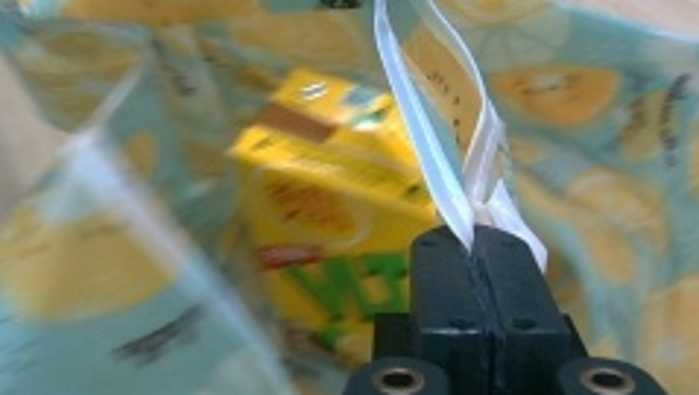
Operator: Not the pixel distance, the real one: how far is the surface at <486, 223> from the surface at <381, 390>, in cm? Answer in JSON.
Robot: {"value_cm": 6.3}
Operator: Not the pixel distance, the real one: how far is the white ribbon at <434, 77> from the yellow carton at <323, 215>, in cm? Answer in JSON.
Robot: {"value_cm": 4.7}
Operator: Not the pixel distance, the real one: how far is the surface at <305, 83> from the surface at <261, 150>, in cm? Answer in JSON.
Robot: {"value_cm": 2.8}
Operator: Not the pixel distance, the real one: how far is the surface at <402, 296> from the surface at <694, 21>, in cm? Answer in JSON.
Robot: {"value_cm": 31.1}
